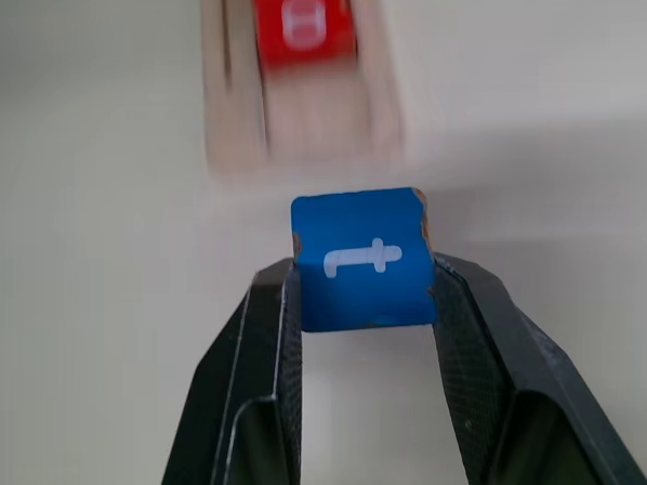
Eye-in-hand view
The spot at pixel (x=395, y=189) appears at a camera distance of 10 cm.
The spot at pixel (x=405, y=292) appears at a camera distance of 9 cm.
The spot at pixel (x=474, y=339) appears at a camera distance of 7 cm.
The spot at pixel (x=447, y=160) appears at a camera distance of 13 cm.
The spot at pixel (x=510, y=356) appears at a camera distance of 6 cm.
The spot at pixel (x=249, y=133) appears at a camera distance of 14 cm.
